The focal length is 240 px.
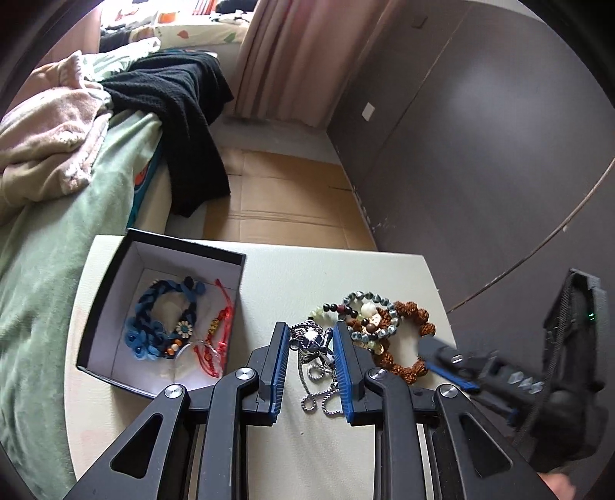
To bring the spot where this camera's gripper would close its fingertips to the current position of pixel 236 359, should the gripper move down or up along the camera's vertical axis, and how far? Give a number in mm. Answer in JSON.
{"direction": "down", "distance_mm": 42}

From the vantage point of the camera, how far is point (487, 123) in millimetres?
441

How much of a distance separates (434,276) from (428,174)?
0.35 meters

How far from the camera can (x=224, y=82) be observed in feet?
2.41

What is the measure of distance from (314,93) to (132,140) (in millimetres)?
1231

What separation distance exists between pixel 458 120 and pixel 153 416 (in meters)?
0.88

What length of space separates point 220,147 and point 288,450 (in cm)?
123.2

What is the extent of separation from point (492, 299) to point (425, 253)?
288 mm

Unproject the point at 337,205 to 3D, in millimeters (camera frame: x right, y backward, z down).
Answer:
(127, -1037, -276)

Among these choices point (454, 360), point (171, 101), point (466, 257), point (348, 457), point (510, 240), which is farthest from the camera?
point (466, 257)

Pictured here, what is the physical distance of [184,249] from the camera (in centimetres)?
16.2

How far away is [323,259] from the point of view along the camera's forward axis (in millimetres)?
267

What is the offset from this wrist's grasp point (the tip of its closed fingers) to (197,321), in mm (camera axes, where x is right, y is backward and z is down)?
(-94, -50, 11)

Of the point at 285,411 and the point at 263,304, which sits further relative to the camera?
the point at 263,304

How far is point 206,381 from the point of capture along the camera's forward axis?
0.16 metres

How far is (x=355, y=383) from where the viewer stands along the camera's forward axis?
74 millimetres

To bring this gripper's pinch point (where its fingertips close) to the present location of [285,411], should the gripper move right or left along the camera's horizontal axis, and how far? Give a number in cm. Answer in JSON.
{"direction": "left", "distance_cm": 1.9}

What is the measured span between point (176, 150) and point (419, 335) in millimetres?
645

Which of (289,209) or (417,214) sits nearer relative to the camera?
(417,214)

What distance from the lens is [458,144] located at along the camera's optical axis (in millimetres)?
556

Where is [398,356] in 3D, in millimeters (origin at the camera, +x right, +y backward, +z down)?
(94, -228, 95)

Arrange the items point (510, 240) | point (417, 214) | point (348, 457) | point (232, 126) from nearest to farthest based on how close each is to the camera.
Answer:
1. point (348, 457)
2. point (510, 240)
3. point (417, 214)
4. point (232, 126)

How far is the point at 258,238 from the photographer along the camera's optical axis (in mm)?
805

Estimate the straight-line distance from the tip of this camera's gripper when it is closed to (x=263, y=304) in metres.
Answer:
0.10

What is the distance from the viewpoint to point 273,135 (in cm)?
122.4

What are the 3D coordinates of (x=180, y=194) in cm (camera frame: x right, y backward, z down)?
(-40.4, -64.0, -22.8)

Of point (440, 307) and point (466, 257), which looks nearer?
point (440, 307)
